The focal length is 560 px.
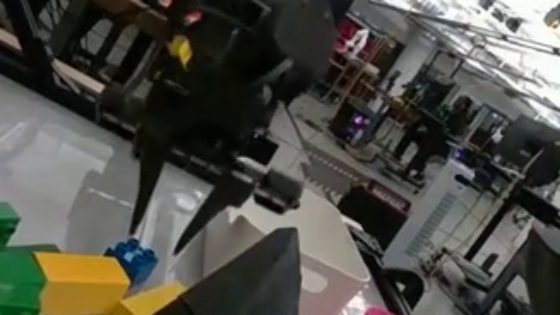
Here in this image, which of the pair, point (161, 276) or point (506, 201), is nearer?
point (161, 276)

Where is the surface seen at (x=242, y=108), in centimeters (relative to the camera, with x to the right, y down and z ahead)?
(-2.8, -3.8, 44.4)

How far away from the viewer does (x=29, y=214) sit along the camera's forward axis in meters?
0.470

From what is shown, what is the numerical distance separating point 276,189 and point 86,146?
0.277m

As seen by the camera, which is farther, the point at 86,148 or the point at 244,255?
the point at 86,148

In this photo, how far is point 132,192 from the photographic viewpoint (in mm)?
611

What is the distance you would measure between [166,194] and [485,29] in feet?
16.439

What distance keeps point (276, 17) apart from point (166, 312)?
38.8 cm

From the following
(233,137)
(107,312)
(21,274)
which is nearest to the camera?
(21,274)

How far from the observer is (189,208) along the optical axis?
65.4 centimetres

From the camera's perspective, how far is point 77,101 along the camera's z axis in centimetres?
72.9

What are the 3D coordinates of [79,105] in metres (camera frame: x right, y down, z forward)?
(-0.246, -0.065, 0.730)

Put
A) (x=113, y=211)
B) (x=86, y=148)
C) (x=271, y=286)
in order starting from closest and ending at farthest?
(x=271, y=286), (x=113, y=211), (x=86, y=148)

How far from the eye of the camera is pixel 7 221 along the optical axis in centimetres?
39.3

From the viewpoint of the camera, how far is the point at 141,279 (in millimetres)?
460

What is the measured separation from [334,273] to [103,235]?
20.2 centimetres

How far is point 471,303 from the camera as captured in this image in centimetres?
405.9

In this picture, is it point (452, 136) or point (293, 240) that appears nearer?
point (293, 240)

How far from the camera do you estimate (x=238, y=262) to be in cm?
9.0

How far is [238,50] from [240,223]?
140mm

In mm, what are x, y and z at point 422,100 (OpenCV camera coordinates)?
(1339, -537, 5123)

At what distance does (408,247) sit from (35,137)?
8.630 ft

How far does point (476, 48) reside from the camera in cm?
508.0
